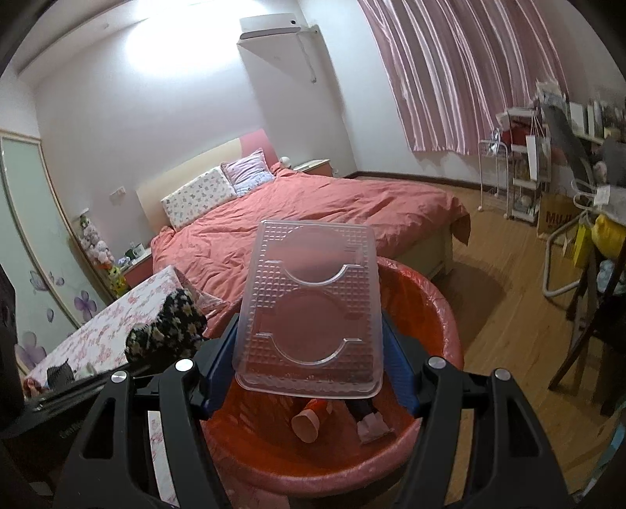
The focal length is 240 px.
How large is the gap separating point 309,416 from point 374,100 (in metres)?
2.762

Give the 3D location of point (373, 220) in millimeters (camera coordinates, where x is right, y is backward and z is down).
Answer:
(222, -863, -129)

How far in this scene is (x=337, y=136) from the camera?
272.9 centimetres

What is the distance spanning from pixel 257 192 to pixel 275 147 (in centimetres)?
77.1

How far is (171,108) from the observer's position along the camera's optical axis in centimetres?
171.1

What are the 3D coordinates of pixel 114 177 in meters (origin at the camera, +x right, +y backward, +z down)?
(-1.880, -1.608, -0.742)

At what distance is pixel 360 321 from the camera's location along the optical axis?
9.2cm

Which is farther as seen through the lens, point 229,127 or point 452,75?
point 229,127

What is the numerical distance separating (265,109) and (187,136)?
86.8cm

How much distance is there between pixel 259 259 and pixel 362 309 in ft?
0.163

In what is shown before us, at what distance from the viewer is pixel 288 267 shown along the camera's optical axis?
0.103 meters

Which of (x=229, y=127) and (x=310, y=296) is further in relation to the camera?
(x=229, y=127)

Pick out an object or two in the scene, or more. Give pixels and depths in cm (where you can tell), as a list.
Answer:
- paper cup (307, 425): 29.0 cm
- clear plastic tray (309, 313)

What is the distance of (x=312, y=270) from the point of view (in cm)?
10.1

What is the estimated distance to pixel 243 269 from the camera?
880 mm

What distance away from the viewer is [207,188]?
1.954 m

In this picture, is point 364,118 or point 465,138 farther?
point 364,118

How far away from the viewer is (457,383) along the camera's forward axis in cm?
5.8
